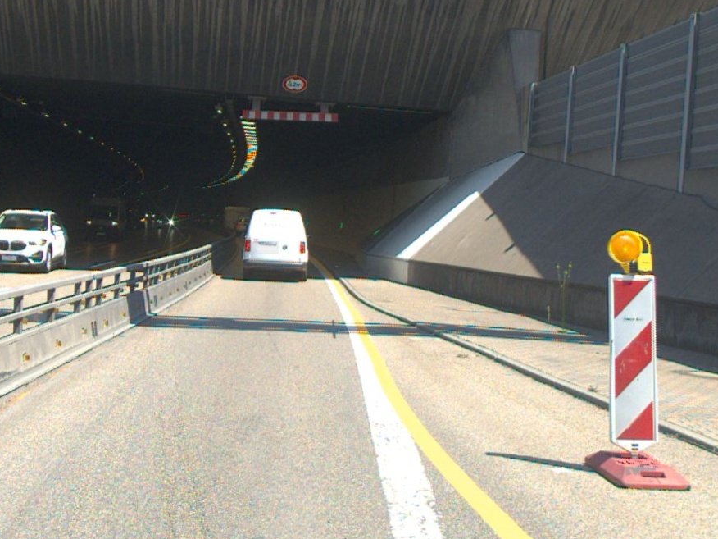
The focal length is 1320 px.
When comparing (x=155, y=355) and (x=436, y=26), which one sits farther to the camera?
(x=436, y=26)

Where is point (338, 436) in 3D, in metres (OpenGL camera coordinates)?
(-0.17, -1.20, -10.16)

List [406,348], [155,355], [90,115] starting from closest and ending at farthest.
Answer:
[155,355], [406,348], [90,115]

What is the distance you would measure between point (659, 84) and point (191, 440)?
1879cm

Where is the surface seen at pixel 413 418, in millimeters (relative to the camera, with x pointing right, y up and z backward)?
(449, -1190, -11287)

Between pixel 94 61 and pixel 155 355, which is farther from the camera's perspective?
pixel 94 61

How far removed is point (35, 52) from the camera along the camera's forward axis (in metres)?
38.6

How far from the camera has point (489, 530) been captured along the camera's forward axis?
7190mm

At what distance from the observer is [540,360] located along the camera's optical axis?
16.8 metres

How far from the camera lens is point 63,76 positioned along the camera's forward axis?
3961 cm

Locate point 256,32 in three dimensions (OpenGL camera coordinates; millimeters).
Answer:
(-2940, 6535, -38073)

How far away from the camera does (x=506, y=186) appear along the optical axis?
35243mm

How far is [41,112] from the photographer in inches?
2009

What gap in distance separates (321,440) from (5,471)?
2654mm

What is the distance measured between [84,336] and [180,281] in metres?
11.6

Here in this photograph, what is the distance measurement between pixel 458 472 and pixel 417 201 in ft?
125

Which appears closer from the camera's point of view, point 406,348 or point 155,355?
point 155,355

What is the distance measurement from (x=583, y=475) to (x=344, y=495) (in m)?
1.97

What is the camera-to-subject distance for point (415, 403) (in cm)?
1243

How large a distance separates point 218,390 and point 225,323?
28.6ft

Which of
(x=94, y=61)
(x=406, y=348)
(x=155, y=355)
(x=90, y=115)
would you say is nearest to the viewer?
(x=155, y=355)

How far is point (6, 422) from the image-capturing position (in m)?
10.1

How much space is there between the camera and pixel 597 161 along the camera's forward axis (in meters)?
29.8
